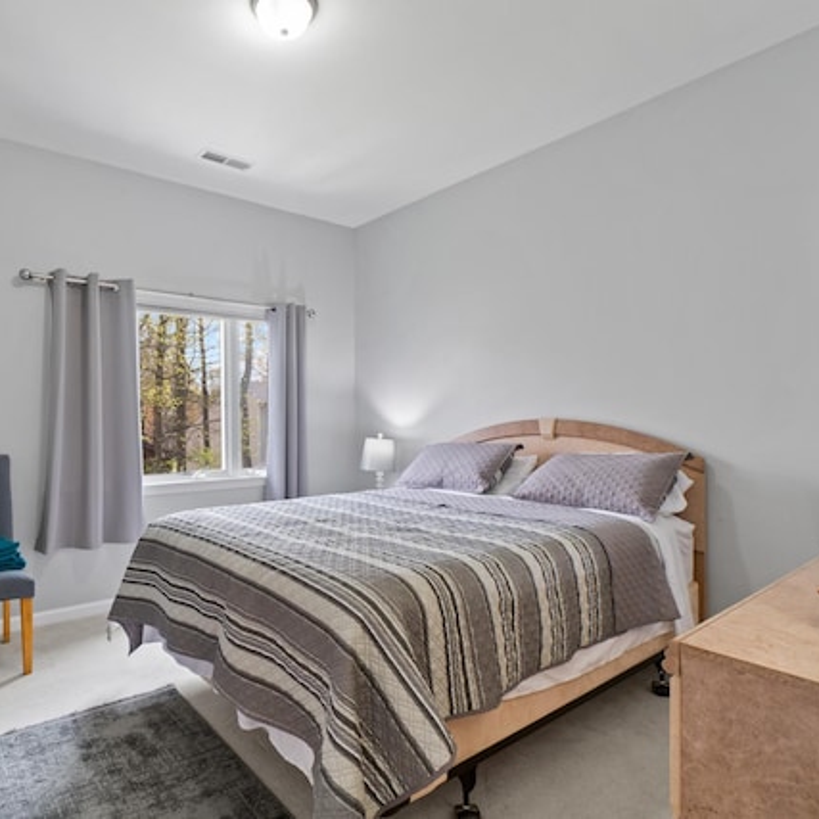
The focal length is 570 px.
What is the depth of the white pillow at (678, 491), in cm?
262.9
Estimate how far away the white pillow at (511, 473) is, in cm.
328.3
